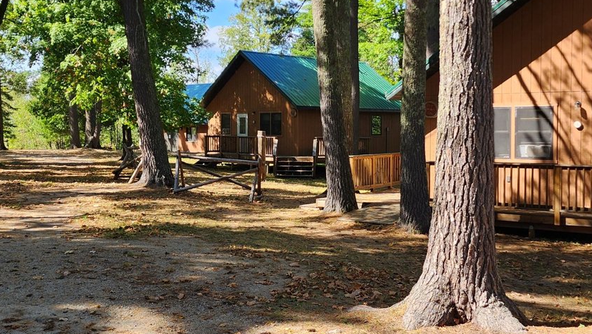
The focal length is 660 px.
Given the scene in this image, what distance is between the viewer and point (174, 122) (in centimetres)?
2771

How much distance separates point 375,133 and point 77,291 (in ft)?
84.6

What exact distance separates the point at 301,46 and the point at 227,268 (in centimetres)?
4787

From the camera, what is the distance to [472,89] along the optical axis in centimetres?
611

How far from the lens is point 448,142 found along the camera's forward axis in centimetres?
615

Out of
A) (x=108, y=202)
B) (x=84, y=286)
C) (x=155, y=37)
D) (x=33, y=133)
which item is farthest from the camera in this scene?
(x=33, y=133)

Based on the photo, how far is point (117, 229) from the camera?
11575 mm

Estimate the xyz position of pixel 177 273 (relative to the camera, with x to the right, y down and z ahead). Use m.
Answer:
(-1.47, 1.33, 8.42)

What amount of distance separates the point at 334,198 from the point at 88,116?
28885 millimetres

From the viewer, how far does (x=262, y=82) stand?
30.7 m

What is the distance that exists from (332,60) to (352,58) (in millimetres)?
9591

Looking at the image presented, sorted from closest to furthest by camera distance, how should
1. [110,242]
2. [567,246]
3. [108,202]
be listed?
[110,242] < [567,246] < [108,202]

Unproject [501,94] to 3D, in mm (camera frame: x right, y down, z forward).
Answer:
(4295, -1521, 13456)

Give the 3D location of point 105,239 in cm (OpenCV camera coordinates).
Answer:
(-291, 112, 1046)

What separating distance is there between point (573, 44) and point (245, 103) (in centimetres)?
2046

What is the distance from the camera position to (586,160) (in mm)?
12690

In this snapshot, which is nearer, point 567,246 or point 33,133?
point 567,246

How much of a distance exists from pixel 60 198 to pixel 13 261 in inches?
292

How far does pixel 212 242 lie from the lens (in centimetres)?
1079

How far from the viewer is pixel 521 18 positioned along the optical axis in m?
13.2

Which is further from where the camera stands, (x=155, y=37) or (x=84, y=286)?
(x=155, y=37)

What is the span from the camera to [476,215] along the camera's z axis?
600cm

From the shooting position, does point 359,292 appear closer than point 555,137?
Yes
